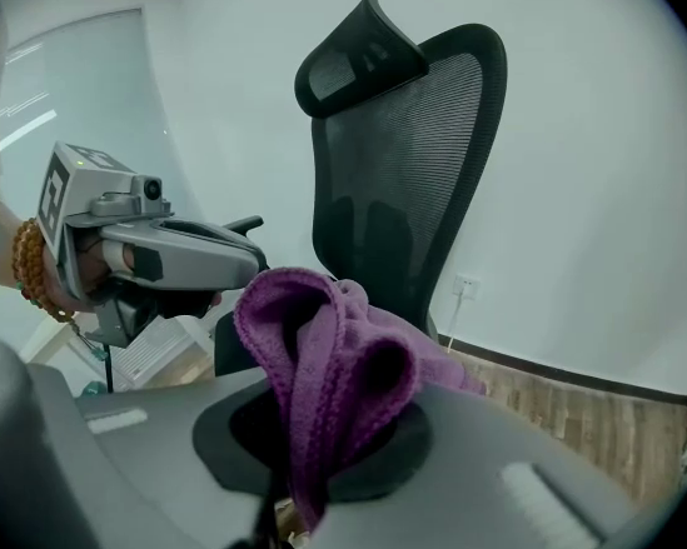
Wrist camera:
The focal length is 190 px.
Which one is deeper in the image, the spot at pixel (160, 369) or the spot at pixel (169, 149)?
spot at pixel (160, 369)
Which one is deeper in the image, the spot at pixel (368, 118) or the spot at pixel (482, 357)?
spot at pixel (482, 357)
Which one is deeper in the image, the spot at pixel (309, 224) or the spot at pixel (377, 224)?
spot at pixel (309, 224)
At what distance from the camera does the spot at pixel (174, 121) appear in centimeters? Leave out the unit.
72.5
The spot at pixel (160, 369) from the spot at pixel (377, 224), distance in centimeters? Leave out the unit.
169.4
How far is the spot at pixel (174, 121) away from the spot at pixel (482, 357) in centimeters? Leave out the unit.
223.5
